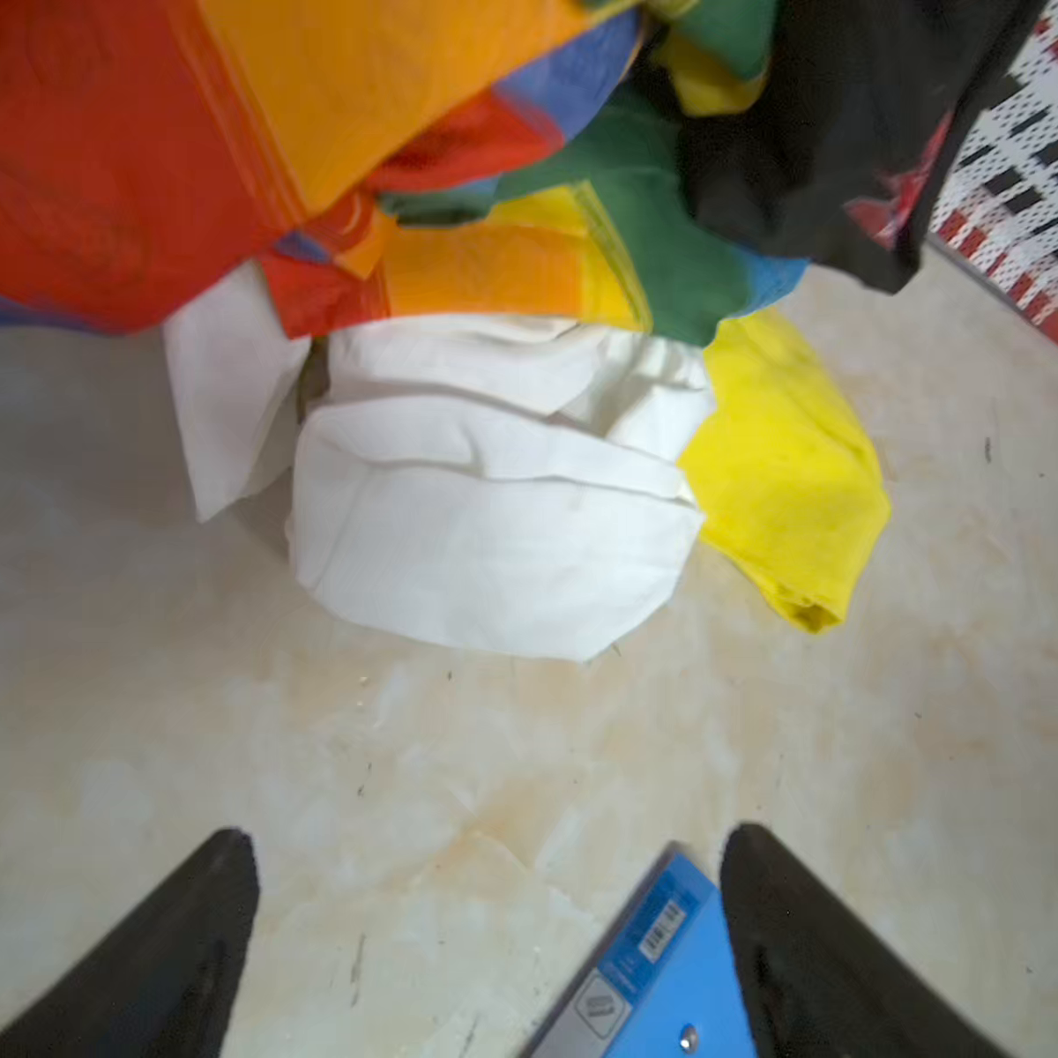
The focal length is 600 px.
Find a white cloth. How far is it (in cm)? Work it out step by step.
Location: (233, 361)
Opposite edges: (174, 401), (296, 379)
Size in pixels = √((296 - 174)² + (401 - 379)²) = 124 px
True size ≈ 2.9 cm
Distance from the camera = focal length × true size / size in pixels = 600 × 2.9 / 124 = 14.0 cm
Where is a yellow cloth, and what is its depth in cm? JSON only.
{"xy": [779, 460], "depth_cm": 26.6}
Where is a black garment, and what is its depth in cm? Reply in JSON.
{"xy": [815, 178], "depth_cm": 16.6}
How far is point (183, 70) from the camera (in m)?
0.09
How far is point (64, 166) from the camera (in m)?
0.09
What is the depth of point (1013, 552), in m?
0.42
